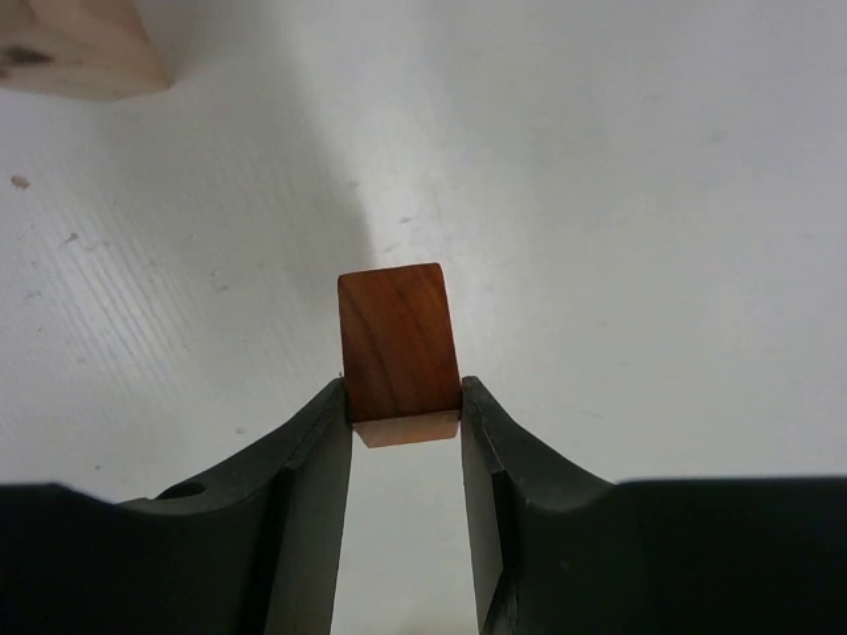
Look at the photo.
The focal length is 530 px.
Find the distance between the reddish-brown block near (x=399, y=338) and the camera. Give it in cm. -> 14
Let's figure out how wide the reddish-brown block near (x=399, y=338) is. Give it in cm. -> 3
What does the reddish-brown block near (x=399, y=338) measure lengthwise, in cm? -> 5
